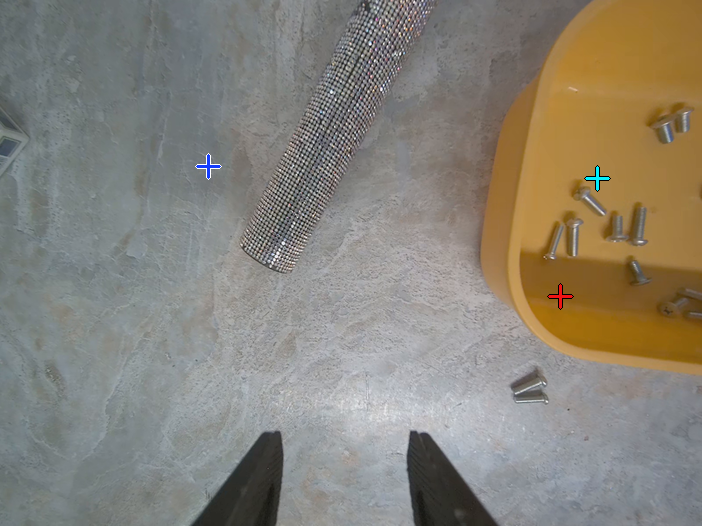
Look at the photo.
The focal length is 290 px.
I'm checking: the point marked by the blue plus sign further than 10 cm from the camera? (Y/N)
Y

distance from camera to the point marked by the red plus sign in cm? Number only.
20.6

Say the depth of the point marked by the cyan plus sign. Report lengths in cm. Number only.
19.7

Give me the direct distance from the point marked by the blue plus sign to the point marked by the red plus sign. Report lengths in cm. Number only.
26.0

